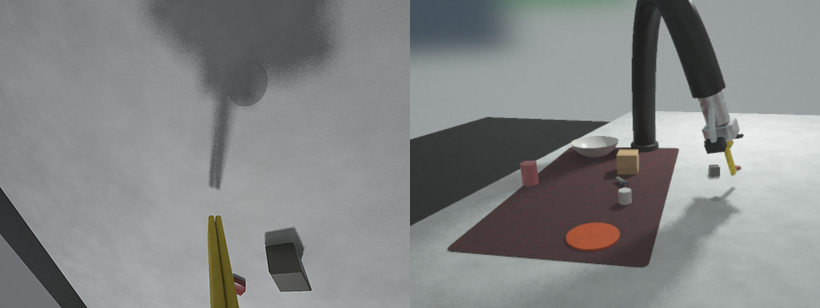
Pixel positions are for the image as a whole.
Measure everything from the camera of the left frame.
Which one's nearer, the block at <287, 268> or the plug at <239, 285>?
block
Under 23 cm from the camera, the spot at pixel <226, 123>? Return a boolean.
True
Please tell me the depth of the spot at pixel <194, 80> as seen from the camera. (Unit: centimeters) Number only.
10.3
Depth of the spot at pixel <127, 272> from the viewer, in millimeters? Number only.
228
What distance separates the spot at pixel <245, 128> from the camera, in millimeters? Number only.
107
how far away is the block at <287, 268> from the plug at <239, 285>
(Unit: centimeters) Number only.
7.8
